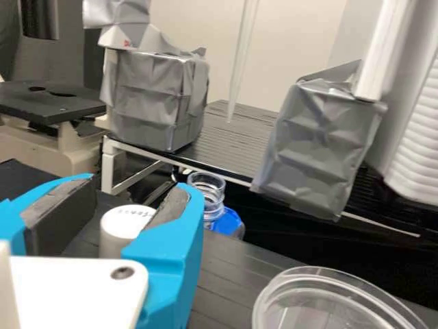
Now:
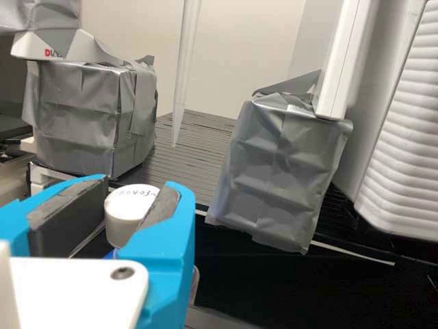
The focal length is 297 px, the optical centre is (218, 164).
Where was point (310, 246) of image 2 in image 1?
[342, 216]
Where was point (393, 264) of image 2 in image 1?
[418, 236]
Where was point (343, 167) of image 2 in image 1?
[376, 147]
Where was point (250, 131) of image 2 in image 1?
[294, 111]
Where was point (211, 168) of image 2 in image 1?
[252, 150]
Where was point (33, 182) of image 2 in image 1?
[104, 153]
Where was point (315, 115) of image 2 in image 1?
[353, 97]
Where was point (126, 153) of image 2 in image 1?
[183, 131]
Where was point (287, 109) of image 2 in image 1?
[329, 92]
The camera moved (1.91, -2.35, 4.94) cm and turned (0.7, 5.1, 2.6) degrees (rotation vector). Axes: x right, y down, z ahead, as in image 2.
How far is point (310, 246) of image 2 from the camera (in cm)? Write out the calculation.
Same point in image 1: (342, 216)
Lens distortion: small
Without the rotation = (342, 216) rotated by (-0.7, -5.1, -2.6) degrees = (314, 213)
Parallax in y = 213 − 246 = -33 px
Pixels from centre = 213 − 164 = 49 px
Depth = (focal length × move down − pixels from centre × move ahead) ÷ parallax = (297 × (-2.35) − 49 × 4.94) ÷ (-33) = (-697.95 − 242.06) ÷ (-33) = -940.01 ÷ (-33) = 28.5 cm
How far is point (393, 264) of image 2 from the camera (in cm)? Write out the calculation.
Same point in image 1: (418, 236)
Lens distortion: small
Without the rotation = (418, 236) rotated by (-0.7, -5.1, -2.6) degrees = (385, 228)
Parallax in y = 228 − 264 = -36 px
Pixels from centre = 228 − 164 = 64 px
Depth = (focal length × move down − pixels from centre × move ahead) ÷ parallax = (297 × (-2.35) − 64 × 4.94) ÷ (-36) = (-697.95 − 316.16) ÷ (-36) = -1014.11 ÷ (-36) = 28.2 cm
